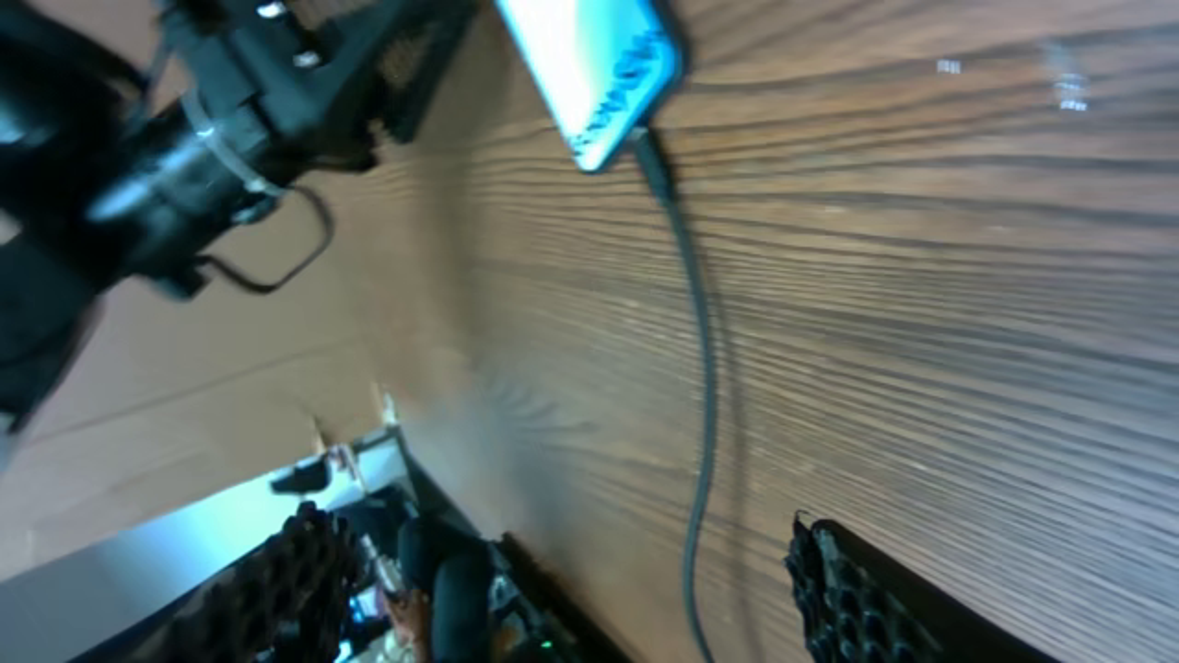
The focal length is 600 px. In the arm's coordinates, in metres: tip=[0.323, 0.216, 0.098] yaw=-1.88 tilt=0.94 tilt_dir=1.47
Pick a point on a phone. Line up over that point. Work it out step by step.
Phone: pixel (599, 45)
Where the gripper would land: (932, 326)
Gap right in the image ≈ -0.126 m
Gap up in the image ≈ 0.049 m
Image right, in the arm's axes = (cos(yaw), sin(yaw)) = (cos(-1.88), sin(-1.88)) = (-0.304, -0.953)
Image up, in the arm's axes = (-sin(yaw), cos(yaw)) = (0.953, -0.304)
Move = gap right × image right + gap up × image up = -0.126 × (-0.304, -0.953) + 0.049 × (0.953, -0.304) = (0.085, 0.105) m
Target = tip + move = (0.323, 0.216) + (0.085, 0.105) = (0.408, 0.321) m
Length of the move = √(0.085² + 0.105²) = 0.135 m
Lined up to begin with (within 0.02 m)? 0.135 ≥ 0.02, so no
